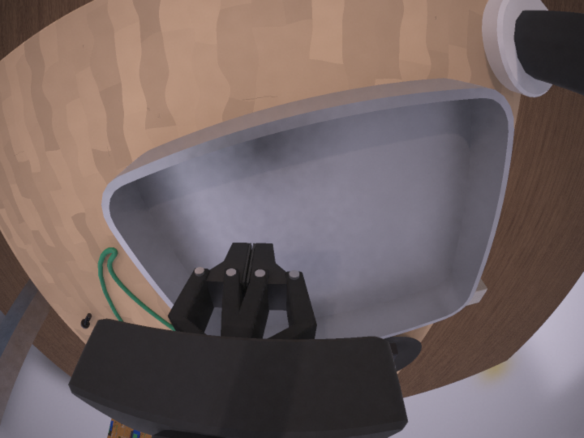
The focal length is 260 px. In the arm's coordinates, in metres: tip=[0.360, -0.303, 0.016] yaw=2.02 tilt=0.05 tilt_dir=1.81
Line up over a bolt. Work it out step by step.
Bolt: at (86, 322)
Going straight down, the gripper lands at: (259, 201)
Gap right in the image ≈ -0.272 m
Gap up in the image ≈ -0.186 m
Image right, in the arm's axes = (cos(yaw), sin(yaw)) = (cos(2.02), sin(2.02)) = (-0.434, 0.901)
Image up, in the arm's axes = (-sin(yaw), cos(yaw)) = (-0.901, -0.434)
Move = gap right × image right + gap up × image up = -0.272 × (-0.434, 0.901) + (-0.186) × (-0.901, -0.434) = (0.286, -0.164) m
Goal = tip + move = (0.360, -0.303) + (0.286, -0.164) = (0.646, -0.467) m
Distance to move = √(0.286² + (-0.164)²) = 0.330 m
Already lined up (within 0.02 m)? 0.330 ≥ 0.02, so no
